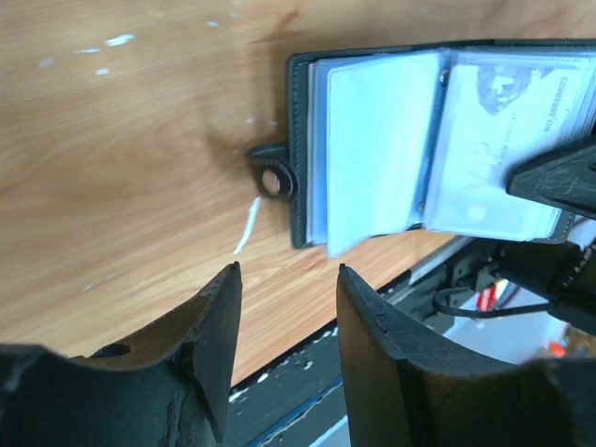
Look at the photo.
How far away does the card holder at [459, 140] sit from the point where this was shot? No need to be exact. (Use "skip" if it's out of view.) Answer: Estimated at 8 in.
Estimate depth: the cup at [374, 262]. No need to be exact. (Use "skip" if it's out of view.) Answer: skip
